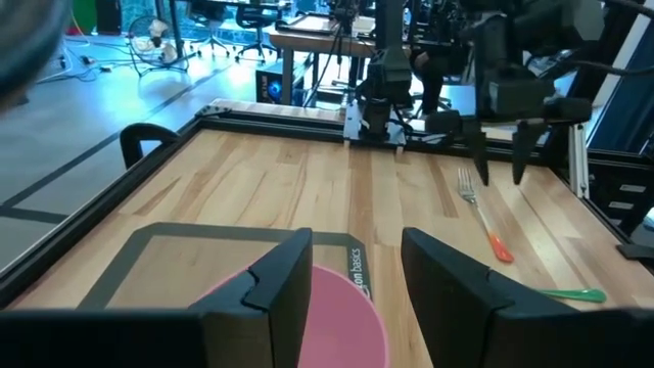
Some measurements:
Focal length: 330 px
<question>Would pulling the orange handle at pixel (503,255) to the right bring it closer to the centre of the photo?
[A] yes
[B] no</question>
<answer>[B] no</answer>
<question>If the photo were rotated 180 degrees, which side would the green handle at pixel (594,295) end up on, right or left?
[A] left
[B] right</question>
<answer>[A] left</answer>
